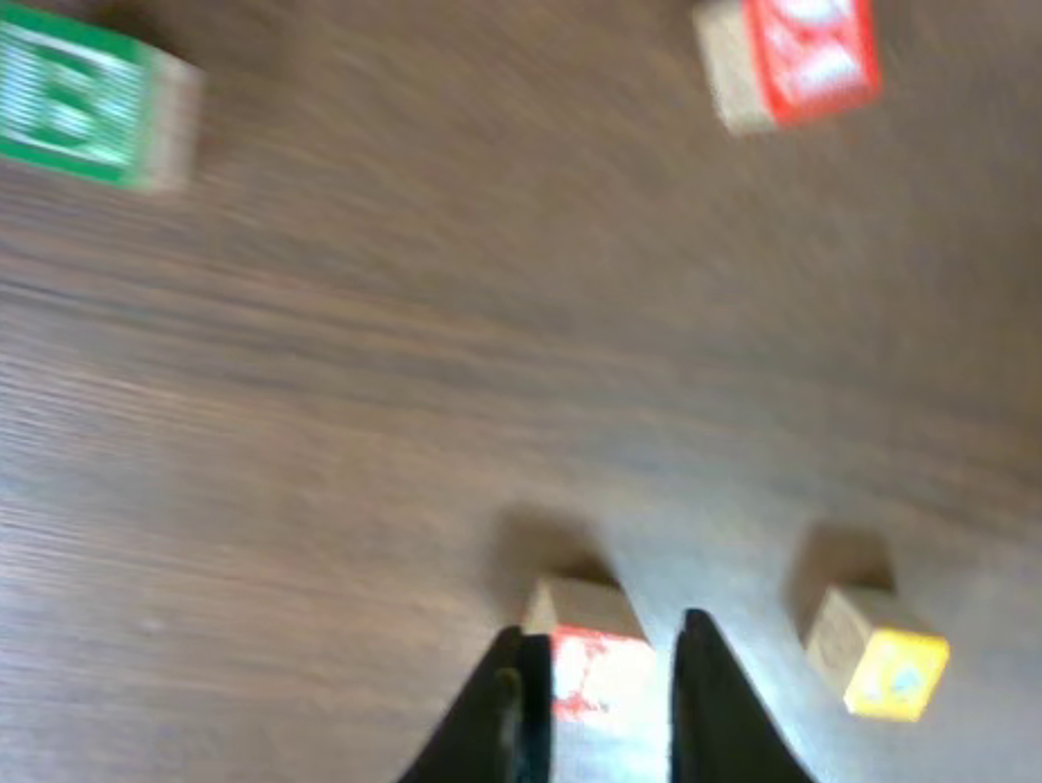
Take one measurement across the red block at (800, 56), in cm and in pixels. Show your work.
Actual span ≈ 4.4 cm
Edge pixels: (705, 71), (877, 45)
Span in pixels = √((877 − 705)² + (71 − 45)²) = 174 px
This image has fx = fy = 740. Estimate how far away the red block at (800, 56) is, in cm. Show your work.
Distance = focal length × actual span / span in pixels = 740 × 4.4 / 174 = 18.7 cm
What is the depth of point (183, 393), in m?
0.201
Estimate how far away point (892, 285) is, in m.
0.232
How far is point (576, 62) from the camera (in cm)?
19.5
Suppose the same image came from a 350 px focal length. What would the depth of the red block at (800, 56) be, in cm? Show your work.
Distance = focal length × actual span / span in pixels = 350 × 4.4 / 174 = 8.9 cm
